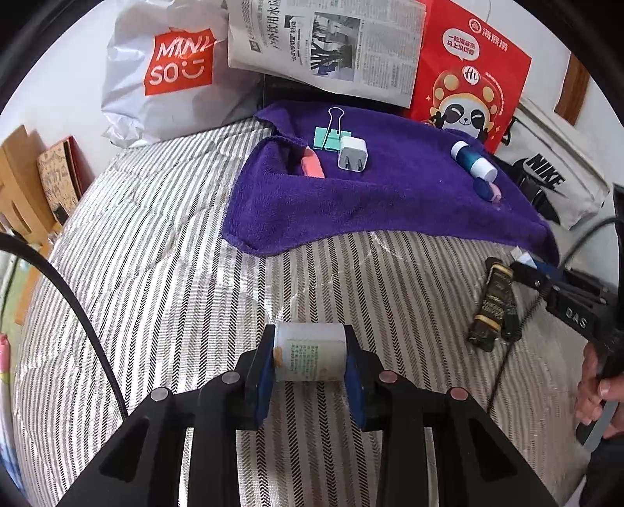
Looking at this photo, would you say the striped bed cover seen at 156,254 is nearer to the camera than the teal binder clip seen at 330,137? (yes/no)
Yes.

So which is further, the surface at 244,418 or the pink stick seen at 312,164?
The pink stick seen at 312,164.

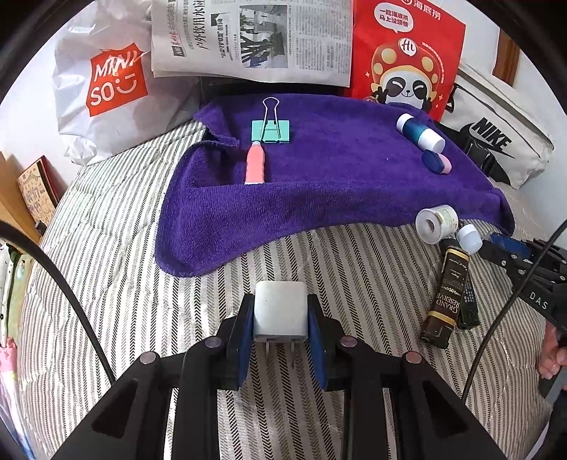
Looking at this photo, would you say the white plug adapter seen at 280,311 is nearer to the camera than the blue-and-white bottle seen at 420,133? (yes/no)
Yes.

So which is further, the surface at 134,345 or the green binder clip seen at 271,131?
The green binder clip seen at 271,131.

